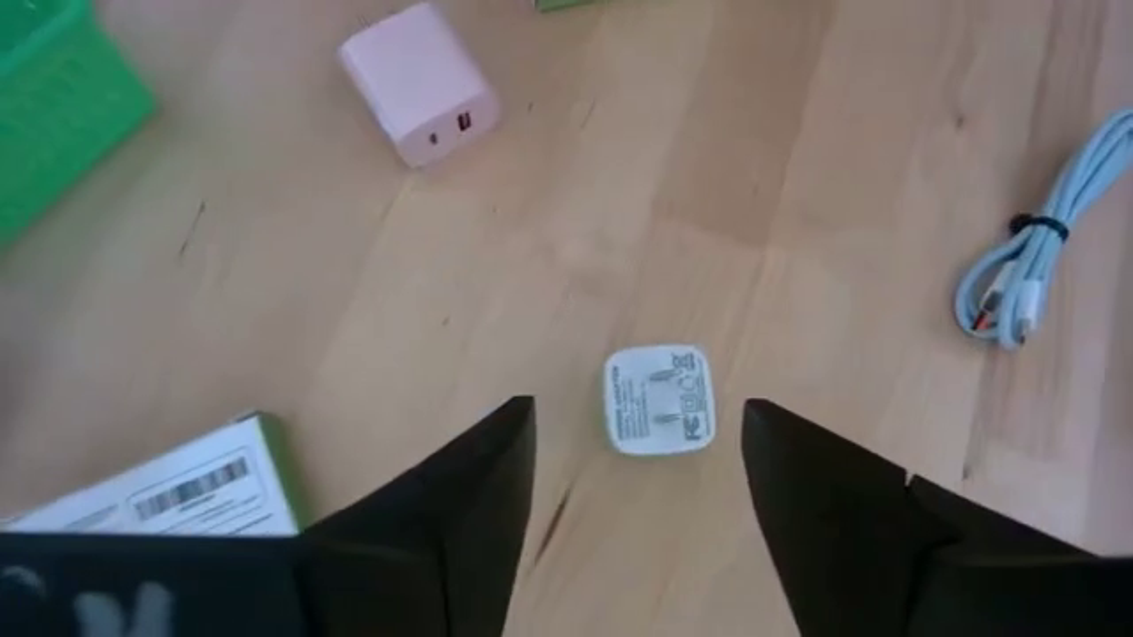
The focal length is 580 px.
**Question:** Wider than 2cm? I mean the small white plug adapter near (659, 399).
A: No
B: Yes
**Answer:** B

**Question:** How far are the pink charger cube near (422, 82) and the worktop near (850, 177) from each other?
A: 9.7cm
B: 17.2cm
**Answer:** B

